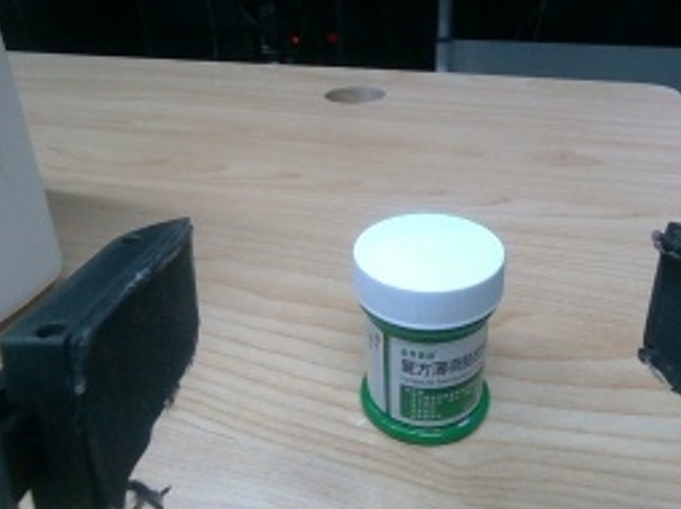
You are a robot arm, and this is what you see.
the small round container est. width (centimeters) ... 3
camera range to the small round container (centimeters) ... 15
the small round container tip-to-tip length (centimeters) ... 6
